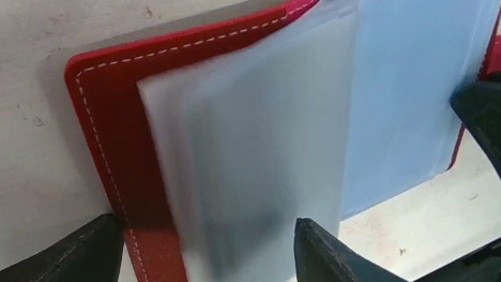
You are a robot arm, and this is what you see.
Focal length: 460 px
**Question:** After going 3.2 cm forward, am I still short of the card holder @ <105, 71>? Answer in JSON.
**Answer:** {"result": false}

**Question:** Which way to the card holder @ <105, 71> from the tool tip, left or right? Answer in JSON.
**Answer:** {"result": "left"}

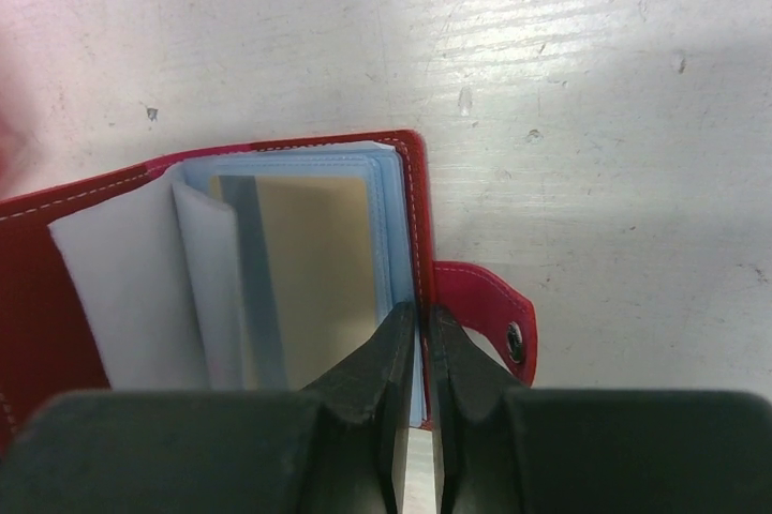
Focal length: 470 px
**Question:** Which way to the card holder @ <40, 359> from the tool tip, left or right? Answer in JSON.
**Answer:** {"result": "left"}

